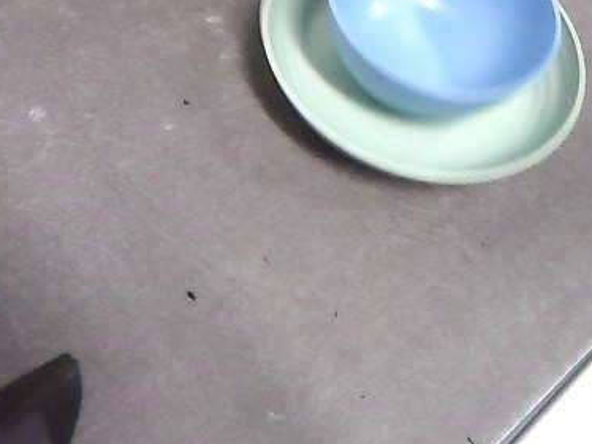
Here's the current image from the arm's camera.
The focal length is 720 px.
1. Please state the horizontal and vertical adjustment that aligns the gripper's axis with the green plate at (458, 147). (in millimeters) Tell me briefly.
It's 66 millimetres right and 54 millimetres down.
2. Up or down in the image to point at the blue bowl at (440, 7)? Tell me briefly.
Move up in the image.
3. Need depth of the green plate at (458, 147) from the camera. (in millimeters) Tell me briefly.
It's roughly 441 millimetres from the lens.
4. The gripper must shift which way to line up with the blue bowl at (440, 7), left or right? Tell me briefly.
For the blue bowl at (440, 7), it's right.
